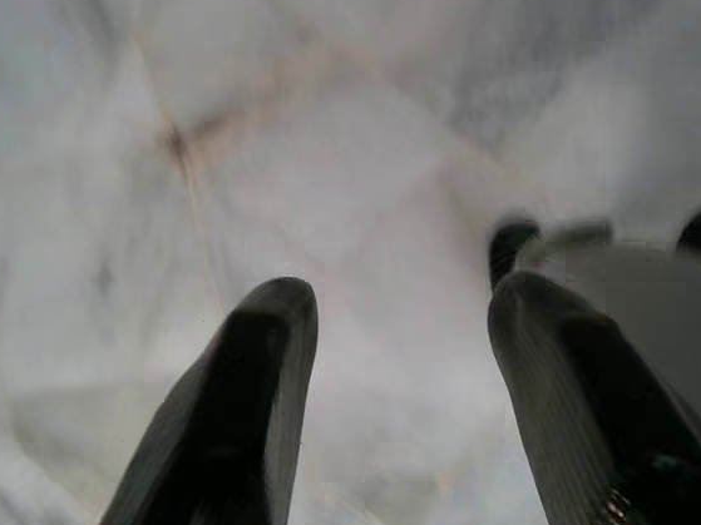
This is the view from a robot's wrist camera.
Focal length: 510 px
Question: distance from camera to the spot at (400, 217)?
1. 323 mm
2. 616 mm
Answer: 2. 616 mm

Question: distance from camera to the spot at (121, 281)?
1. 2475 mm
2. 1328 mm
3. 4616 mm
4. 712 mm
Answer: 4. 712 mm

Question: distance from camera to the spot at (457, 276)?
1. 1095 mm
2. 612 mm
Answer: 2. 612 mm

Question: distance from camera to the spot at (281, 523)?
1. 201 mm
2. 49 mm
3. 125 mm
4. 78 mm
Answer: 4. 78 mm

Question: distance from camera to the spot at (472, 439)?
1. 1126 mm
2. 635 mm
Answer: 2. 635 mm

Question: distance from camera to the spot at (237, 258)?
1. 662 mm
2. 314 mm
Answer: 1. 662 mm

